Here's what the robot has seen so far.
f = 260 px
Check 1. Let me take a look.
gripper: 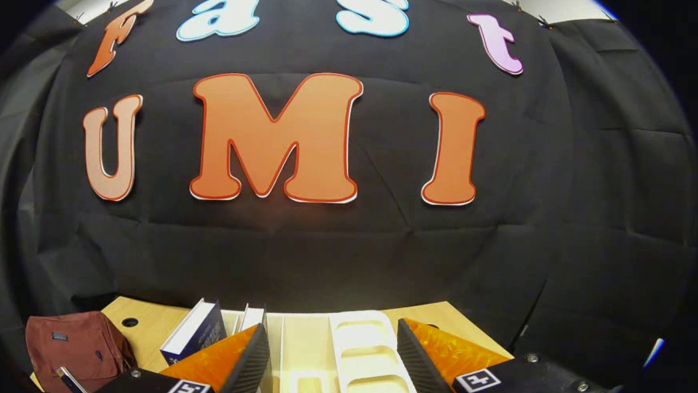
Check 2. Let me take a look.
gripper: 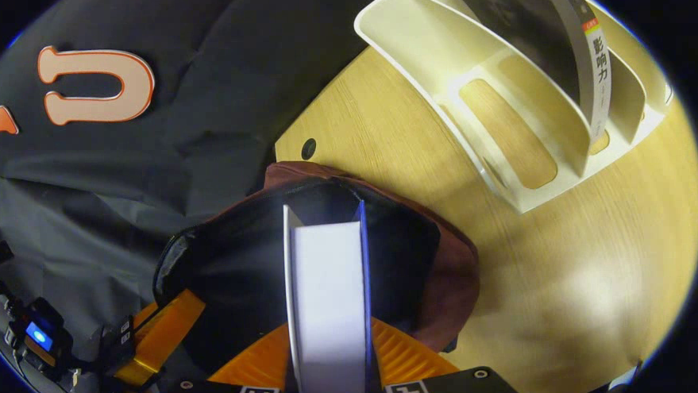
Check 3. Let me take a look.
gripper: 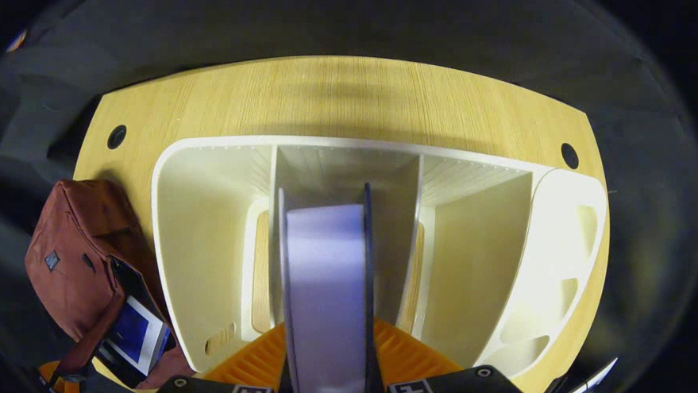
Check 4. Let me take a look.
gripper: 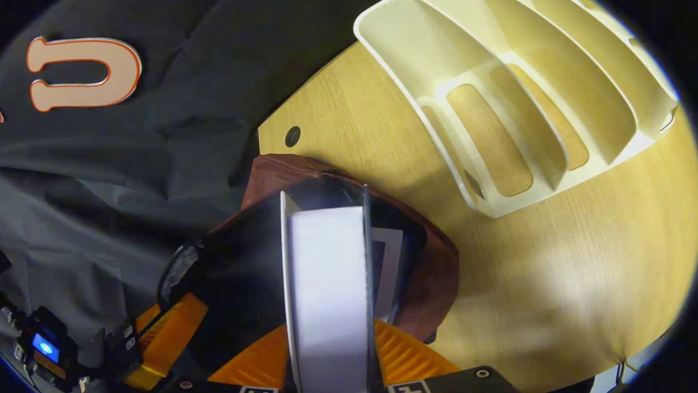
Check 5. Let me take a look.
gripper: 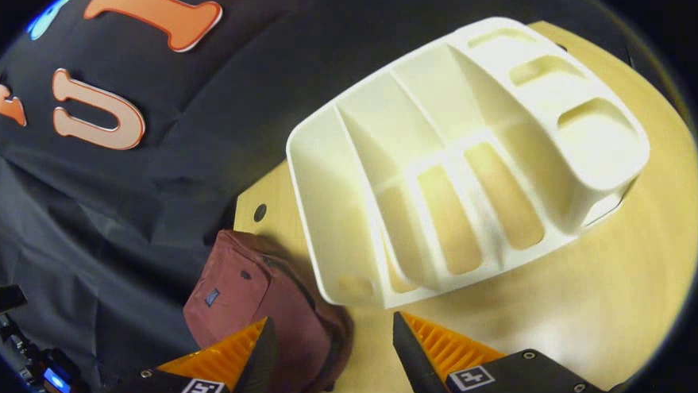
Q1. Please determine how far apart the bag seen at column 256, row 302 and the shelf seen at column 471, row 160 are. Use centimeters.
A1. approx. 40.9cm

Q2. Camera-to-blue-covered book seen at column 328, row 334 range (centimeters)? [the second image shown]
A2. approx. 9.2cm

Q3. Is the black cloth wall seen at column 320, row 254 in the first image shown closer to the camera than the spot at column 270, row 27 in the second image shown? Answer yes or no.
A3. no

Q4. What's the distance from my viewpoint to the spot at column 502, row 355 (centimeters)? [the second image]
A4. approx. 20.6cm

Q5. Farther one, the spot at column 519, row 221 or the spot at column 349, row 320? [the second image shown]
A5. the spot at column 519, row 221

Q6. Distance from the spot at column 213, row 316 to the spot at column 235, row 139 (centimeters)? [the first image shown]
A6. approx. 37.1cm

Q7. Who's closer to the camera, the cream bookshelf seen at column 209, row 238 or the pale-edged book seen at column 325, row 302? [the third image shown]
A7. the pale-edged book

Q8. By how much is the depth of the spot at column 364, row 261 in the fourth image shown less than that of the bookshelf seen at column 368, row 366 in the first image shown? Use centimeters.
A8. 19.1cm

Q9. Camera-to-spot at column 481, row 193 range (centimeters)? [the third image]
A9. approx. 20.5cm

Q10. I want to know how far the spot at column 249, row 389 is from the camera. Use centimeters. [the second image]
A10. approx. 5.5cm

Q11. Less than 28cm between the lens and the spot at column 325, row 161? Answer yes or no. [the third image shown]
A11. yes

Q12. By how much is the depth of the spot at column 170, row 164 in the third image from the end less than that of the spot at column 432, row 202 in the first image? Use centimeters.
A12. 43.2cm

